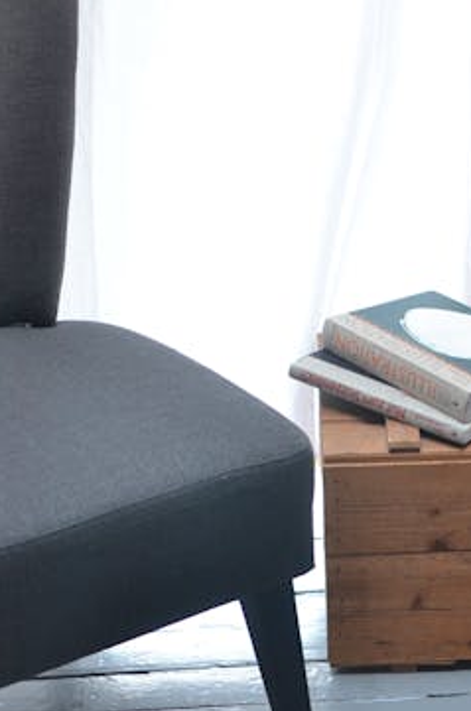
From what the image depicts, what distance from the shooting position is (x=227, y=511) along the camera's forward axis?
6.18 feet

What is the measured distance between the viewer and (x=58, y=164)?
2.17m

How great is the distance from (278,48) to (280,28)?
0.03m

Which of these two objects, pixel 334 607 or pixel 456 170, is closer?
pixel 334 607

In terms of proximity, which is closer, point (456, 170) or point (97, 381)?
point (97, 381)

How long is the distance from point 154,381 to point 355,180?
24.9 inches

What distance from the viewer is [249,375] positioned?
2.68m

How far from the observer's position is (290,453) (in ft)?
6.31

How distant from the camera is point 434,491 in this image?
2100 mm

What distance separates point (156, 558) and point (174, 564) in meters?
0.02

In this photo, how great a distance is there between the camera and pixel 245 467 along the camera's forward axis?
1.89 meters

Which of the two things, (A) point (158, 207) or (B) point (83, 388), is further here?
(A) point (158, 207)

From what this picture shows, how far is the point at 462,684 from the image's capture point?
217cm

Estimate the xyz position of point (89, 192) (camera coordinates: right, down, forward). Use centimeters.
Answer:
(-20, -23, 252)

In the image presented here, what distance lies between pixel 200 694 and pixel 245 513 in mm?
384

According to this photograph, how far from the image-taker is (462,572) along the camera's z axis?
7.02 feet

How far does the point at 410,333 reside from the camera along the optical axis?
2206mm

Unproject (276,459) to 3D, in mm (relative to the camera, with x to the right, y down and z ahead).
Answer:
(43, 108, 1912)

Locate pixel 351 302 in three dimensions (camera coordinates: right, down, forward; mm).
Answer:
(168, -77, 2652)

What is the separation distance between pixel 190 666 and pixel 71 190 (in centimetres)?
69

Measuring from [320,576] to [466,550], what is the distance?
38 centimetres
